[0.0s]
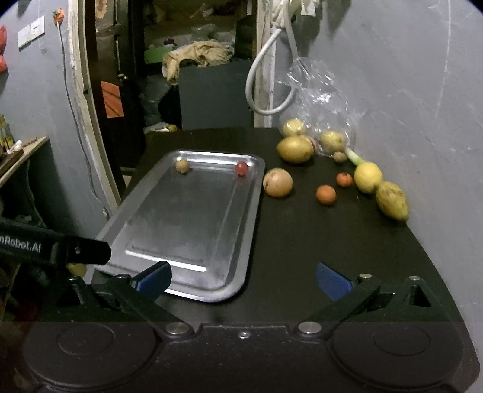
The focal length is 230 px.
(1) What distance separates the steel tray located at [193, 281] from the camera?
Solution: About 24.3 cm
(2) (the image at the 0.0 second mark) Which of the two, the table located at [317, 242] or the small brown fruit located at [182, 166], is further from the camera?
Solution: The small brown fruit
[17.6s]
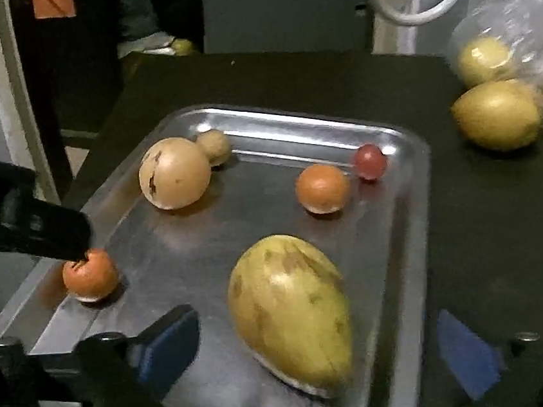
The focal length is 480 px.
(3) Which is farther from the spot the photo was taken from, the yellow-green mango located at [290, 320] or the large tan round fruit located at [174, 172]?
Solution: The large tan round fruit
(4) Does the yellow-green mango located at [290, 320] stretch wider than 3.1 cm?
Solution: Yes
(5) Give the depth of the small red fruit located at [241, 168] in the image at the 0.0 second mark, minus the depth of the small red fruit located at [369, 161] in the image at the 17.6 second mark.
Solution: 7.4 cm
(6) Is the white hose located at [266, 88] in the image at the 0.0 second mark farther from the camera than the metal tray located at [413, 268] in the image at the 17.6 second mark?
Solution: Yes
